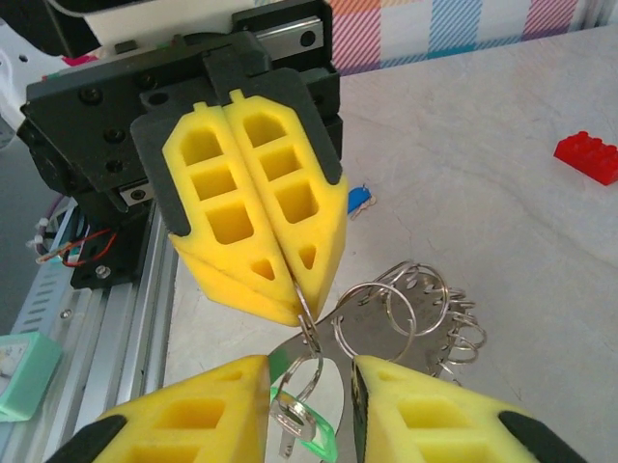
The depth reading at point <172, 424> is 7 cm.
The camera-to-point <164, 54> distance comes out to 12 cm.
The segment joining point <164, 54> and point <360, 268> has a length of 26 cm.
